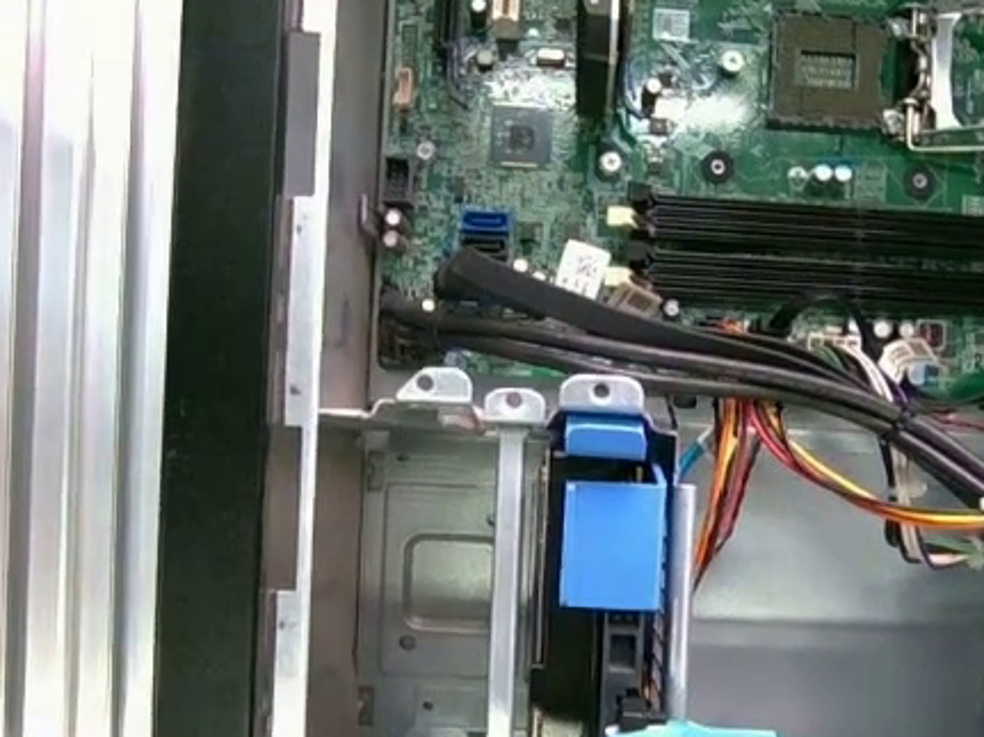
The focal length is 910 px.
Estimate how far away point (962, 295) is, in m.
0.325
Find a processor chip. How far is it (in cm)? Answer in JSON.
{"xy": [825, 55], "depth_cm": 32.6}
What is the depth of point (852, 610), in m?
0.348
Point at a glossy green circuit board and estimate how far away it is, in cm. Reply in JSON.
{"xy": [699, 17], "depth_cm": 32.6}
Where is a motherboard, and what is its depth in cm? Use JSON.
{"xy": [642, 106], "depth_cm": 32.3}
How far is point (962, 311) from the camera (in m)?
0.328
